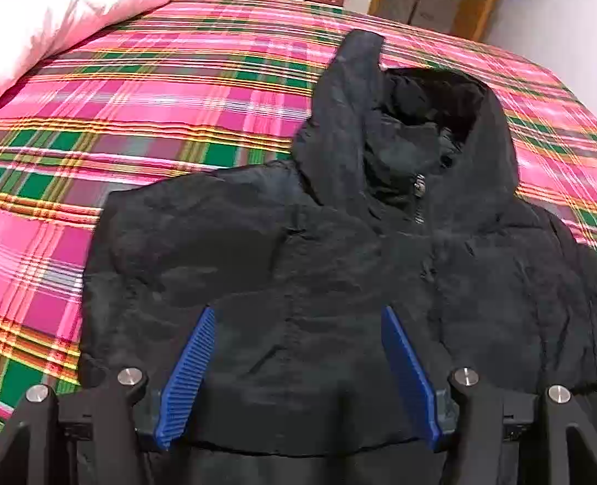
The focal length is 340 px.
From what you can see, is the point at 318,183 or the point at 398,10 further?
the point at 398,10

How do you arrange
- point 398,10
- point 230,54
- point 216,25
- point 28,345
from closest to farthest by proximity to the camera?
point 28,345
point 230,54
point 216,25
point 398,10

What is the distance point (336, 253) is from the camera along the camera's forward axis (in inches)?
8.08

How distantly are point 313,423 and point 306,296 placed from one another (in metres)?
0.072

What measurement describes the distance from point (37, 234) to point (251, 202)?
21.3cm

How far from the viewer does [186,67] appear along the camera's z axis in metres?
0.466

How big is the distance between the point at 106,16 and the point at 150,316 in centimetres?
71.9

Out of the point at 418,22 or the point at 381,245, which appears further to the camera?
the point at 418,22

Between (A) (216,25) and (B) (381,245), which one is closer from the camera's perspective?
(B) (381,245)

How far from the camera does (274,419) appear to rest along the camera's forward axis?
0.513 ft

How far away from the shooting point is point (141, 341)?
0.519ft

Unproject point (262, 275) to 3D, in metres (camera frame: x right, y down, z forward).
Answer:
(-0.021, 0.019, 0.192)

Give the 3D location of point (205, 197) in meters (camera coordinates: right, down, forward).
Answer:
(-0.057, -0.027, 0.199)

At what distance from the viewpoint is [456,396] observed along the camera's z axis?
0.071 metres

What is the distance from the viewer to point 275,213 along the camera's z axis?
0.670ft

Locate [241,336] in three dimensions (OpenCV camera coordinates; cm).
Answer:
(-3.0, 5.1, 17.5)

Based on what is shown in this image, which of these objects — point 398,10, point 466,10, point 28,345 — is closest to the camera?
point 28,345

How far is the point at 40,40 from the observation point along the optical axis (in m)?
0.375

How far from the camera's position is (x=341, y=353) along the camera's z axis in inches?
7.02

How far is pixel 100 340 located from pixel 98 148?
9.86 inches

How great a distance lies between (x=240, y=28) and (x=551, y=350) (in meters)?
0.775

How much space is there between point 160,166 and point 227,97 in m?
0.159

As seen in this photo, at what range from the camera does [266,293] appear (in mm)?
188
